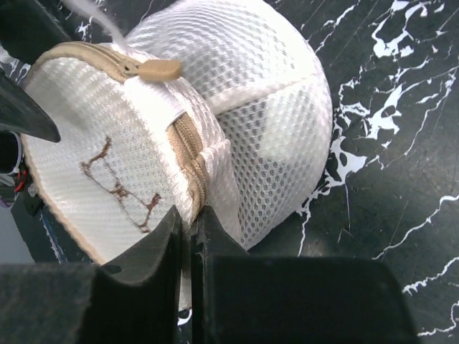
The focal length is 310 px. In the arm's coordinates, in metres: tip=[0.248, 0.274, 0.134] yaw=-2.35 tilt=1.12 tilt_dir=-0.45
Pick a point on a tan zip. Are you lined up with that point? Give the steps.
Tan zip: at (122, 67)
Going straight down, the gripper lands at: (277, 213)
Error right in the picture: about -0.004 m
Error up in the picture: about 0.057 m
Picture right, in the arm's axes = (cos(yaw), sin(yaw)) = (cos(-2.35), sin(-2.35)) = (-0.703, -0.711)
Picture up, in the arm's axes = (-sin(yaw), cos(yaw)) = (0.711, -0.703)
Move = error right * picture right + error up * picture up = -0.004 * (-0.703, -0.711) + 0.057 * (0.711, -0.703) = (0.043, -0.037) m
Goal = tip + move = (0.248, 0.274) + (0.043, -0.037) = (0.291, 0.237) m
Distance to move = sqrt(0.043^2 + (-0.037)^2) = 0.057 m
Lined up (within 0.02 m)? 0.057 >= 0.02, so no
